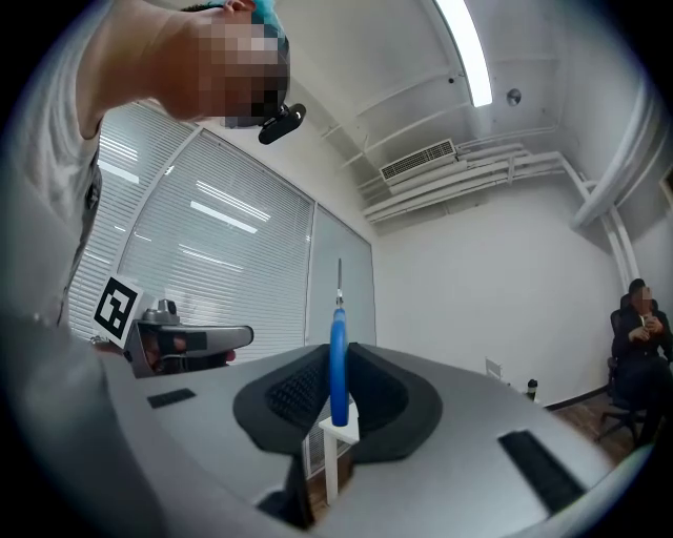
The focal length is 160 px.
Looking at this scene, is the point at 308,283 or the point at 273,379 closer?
the point at 273,379

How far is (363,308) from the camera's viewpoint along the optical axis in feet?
5.647

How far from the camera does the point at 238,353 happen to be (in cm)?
71.3

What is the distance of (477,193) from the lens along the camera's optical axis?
5.358ft

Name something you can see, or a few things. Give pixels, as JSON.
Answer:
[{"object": "handle", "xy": [337, 364]}]

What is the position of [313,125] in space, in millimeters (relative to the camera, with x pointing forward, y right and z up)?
(1669, -322, 1858)

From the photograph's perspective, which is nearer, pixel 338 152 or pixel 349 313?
pixel 349 313

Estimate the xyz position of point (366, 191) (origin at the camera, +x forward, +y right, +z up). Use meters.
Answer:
(2.271, 0.426, 1.149)

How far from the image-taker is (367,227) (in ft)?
7.251

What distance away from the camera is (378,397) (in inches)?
2.73

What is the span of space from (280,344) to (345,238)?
1.217m

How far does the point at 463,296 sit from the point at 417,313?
1.842ft

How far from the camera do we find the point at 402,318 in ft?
6.153

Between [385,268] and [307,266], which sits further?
[385,268]

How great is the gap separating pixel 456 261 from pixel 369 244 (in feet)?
3.710

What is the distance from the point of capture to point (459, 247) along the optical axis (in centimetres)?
167.4

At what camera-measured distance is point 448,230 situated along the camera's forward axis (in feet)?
5.917

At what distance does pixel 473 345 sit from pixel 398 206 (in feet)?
6.154
